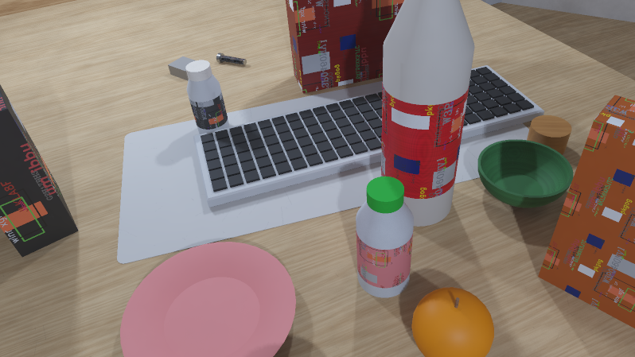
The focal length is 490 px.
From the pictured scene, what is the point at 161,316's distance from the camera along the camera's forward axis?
44.9 cm

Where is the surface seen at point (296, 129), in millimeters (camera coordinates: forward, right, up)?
(628, -27, 62)

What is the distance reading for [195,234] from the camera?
1.732 feet

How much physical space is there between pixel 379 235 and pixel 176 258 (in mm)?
210

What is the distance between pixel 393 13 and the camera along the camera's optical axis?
2.230ft

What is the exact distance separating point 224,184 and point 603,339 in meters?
0.395

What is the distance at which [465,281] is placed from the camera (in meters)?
0.460

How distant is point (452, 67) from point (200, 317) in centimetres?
30.7

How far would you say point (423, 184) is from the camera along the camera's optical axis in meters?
0.474

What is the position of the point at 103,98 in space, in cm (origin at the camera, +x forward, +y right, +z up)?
(75.6, -33.0, 12.2)

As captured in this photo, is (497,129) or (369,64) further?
(369,64)

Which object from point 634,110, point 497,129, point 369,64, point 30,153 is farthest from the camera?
point 369,64

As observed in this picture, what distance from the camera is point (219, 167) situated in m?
0.584

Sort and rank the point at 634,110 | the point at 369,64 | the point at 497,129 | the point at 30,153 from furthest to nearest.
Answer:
1. the point at 369,64
2. the point at 497,129
3. the point at 30,153
4. the point at 634,110

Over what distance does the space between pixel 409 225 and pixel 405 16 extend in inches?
6.63

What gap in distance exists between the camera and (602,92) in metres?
0.670

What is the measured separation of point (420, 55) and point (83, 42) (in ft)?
2.475

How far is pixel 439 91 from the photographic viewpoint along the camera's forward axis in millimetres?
405

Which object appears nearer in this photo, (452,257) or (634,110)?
(634,110)

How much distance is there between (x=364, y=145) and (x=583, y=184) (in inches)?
10.55

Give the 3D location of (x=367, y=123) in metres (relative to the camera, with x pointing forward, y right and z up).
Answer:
(0.627, 0.063, 0.070)

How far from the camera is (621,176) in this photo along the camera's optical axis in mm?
348
